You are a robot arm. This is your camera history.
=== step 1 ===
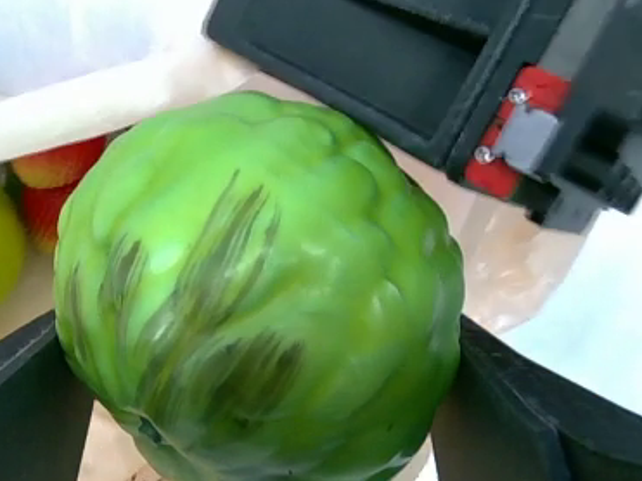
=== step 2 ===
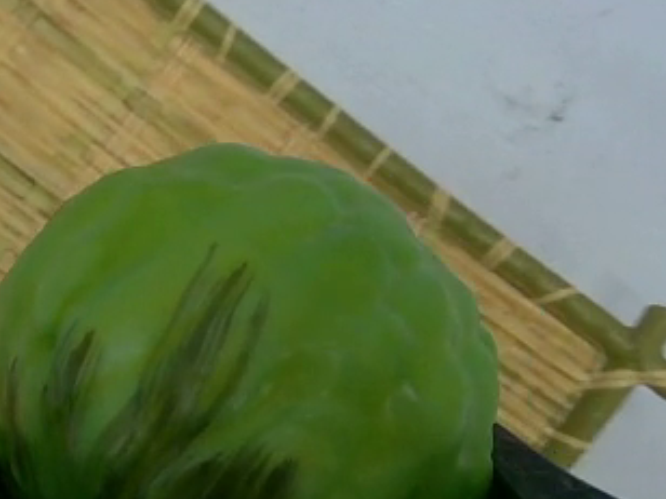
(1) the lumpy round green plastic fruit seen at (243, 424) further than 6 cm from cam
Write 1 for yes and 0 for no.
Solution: 1
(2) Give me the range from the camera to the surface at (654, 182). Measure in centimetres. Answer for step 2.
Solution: 24.8 cm
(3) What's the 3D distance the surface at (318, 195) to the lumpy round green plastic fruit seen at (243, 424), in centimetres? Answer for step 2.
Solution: 3.3 cm
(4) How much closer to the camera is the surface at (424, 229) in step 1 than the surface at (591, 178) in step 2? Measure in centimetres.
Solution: 13.3 cm
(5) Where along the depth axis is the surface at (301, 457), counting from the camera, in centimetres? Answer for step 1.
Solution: 10.1 cm
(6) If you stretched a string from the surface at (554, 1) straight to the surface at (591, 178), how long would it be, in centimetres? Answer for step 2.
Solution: 5.1 cm
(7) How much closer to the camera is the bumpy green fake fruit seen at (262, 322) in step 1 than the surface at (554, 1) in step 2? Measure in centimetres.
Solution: 15.5 cm
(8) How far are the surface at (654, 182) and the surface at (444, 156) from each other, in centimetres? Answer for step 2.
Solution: 6.3 cm
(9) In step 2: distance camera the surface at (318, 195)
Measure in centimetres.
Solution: 11.1 cm
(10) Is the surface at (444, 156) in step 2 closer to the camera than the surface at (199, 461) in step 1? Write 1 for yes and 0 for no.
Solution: 0
